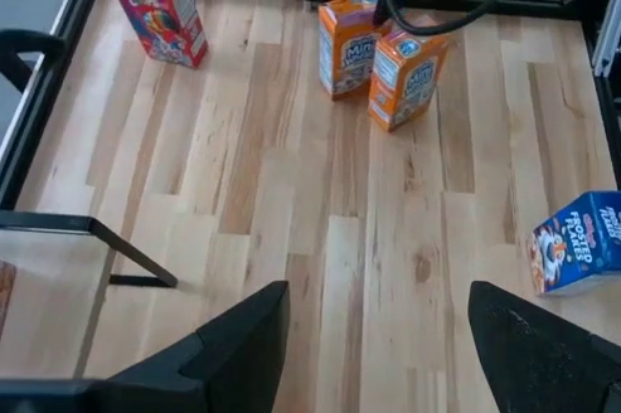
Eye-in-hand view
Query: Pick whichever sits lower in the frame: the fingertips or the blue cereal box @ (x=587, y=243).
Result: In the frame, the fingertips appear lower than the blue cereal box @ (x=587, y=243).
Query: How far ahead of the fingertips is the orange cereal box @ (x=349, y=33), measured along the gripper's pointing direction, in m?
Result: Roughly 0.395 m ahead of the tips.
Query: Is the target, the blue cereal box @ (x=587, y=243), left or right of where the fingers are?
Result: Confirmed: right.
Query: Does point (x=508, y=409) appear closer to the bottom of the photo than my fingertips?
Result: Yes.
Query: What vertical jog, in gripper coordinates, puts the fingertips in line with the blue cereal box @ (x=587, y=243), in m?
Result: The gripper should go 0.083 m down.
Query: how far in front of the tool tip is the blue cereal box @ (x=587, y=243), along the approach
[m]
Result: Looks like 0.249 m.
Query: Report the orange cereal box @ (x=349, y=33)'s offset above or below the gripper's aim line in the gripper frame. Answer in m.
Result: Move the gripper 0.106 m up.
